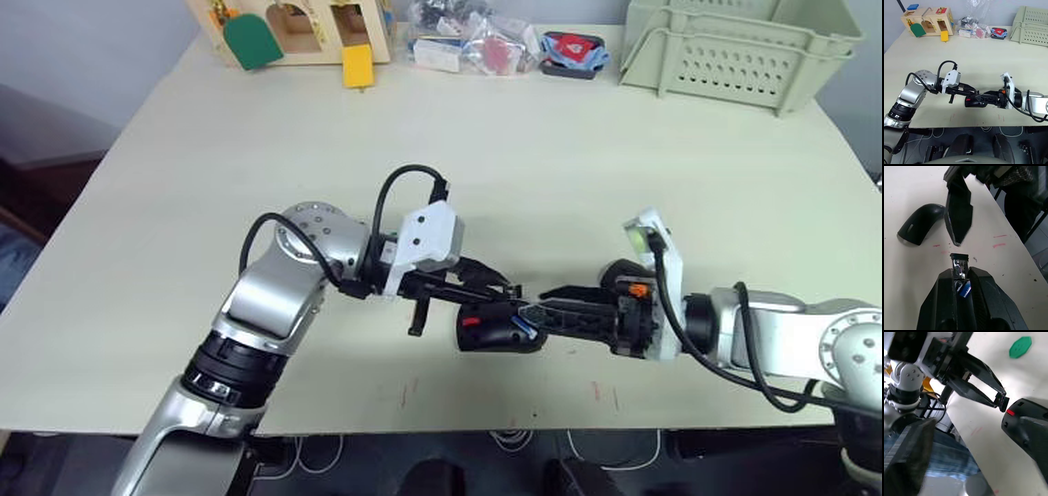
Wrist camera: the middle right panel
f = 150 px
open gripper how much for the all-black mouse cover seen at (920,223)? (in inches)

1.7 inches

